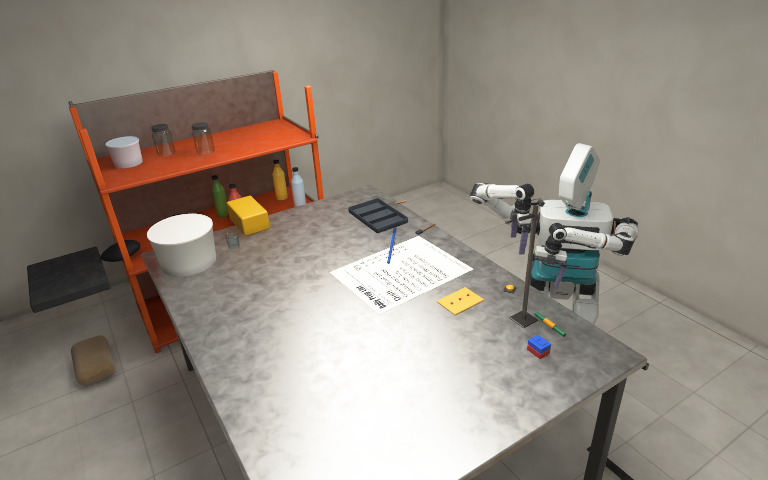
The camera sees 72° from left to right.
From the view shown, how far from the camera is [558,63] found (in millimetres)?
3959

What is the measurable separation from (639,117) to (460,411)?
8.549 feet

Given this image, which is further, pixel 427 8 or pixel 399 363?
pixel 427 8

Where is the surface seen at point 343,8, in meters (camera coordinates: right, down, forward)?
(-0.330, -1.886, 4.334)

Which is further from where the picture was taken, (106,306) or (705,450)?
(106,306)

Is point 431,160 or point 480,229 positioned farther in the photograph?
point 431,160

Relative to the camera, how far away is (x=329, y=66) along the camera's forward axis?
4.47 metres

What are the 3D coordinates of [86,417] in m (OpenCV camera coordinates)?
(-1.710, 1.020, 3.058)

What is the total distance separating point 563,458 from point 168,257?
2.23 meters

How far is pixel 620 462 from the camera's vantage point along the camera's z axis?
2644 mm

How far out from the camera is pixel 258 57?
4.12 m

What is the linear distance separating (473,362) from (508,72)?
305.2 centimetres

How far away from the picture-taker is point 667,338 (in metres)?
3.41

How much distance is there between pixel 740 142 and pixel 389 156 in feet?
9.62

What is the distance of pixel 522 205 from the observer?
2254 millimetres

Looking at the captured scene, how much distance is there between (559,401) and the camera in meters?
1.91

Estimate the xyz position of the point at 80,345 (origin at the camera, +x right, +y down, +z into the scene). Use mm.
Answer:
(-1956, 680, 3428)

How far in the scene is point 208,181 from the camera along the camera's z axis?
380.0 centimetres

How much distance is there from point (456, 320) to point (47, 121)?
120.29 inches

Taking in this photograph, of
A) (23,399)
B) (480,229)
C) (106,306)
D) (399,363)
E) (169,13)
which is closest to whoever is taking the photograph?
(399,363)

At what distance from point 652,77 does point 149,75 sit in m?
3.39

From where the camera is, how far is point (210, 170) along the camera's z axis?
3775 millimetres

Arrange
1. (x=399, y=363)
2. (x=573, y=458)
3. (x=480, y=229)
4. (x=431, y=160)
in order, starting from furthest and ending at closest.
(x=431, y=160)
(x=480, y=229)
(x=573, y=458)
(x=399, y=363)
